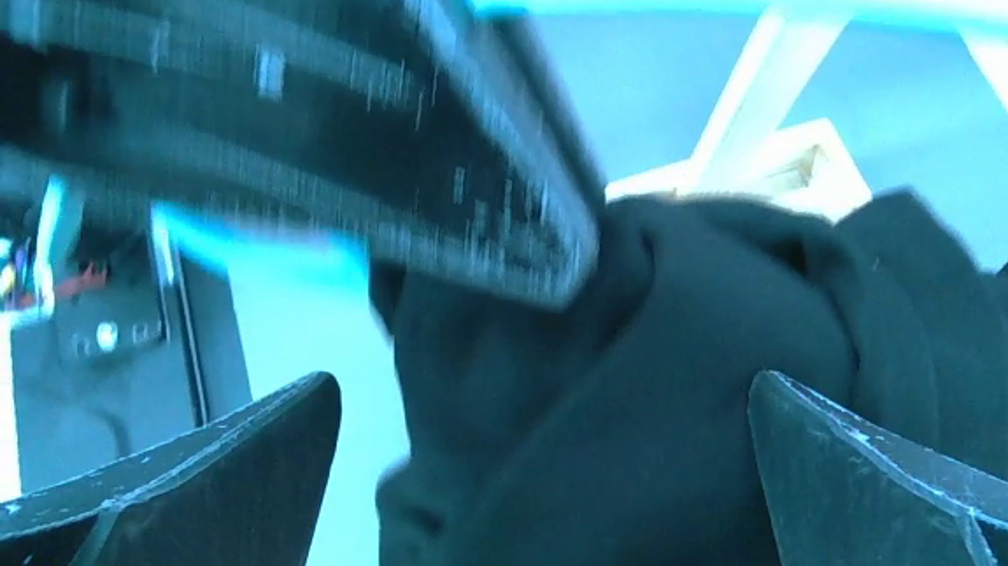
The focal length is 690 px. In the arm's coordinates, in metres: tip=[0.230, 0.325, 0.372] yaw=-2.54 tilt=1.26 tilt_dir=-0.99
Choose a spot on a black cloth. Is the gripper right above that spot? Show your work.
Black cloth: pixel (579, 547)
Where the gripper would land: (543, 384)
Error right in the image ≈ 0.008 m
Error up in the image ≈ -0.032 m
Image right, in the arm's axes = (cos(yaw), sin(yaw)) = (cos(-2.54), sin(-2.54)) = (-0.824, -0.566)
Image up, in the arm's axes = (-sin(yaw), cos(yaw)) = (0.566, -0.824)
Move = error right × image right + error up × image up = 0.008 × (-0.824, -0.566) + (-0.032) × (0.566, -0.824) = (-0.025, 0.022) m
New position = tip + move = (0.230, 0.325) + (-0.025, 0.022) = (0.205, 0.347) m
Distance to move = √((-0.025)² + 0.022²) = 0.033 m
Lined up (within 0.02 m)? 0.033 ≥ 0.02, so no
